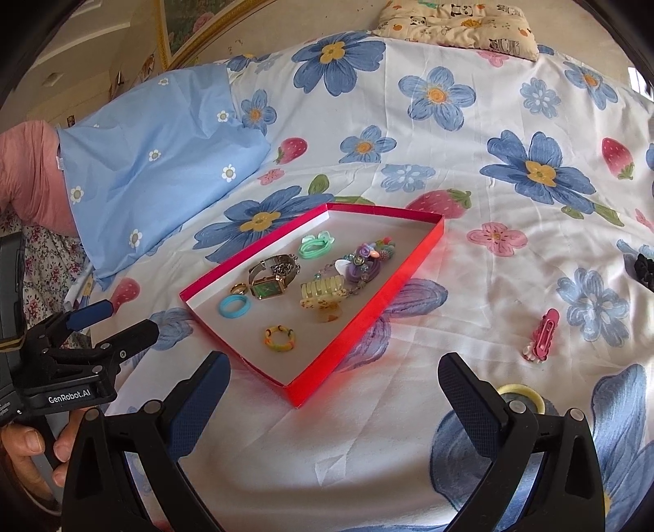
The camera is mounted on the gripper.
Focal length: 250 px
Question: Relative to the camera, is the spot at <165, 320> nearer than the spot at <419, 459>?
Answer: no

Question: As seen in the photo, which lies farther from the camera: the spot at <220, 229> or the spot at <262, 300>?
Answer: the spot at <220, 229>

Question: If you measured from the camera, would the spot at <309, 101> or the spot at <482, 355> be closer?
Answer: the spot at <482, 355>

Question: Please tell me the depth of the spot at <293, 491> as seen from the camera.
Answer: 102 mm

Question: how far apart the spot at <165, 320> and the spot at <309, 101>
Answer: 652 mm

Question: For the log: distance between the spot at <419, 459> and the spot at <262, 300>?
Answer: 222 mm

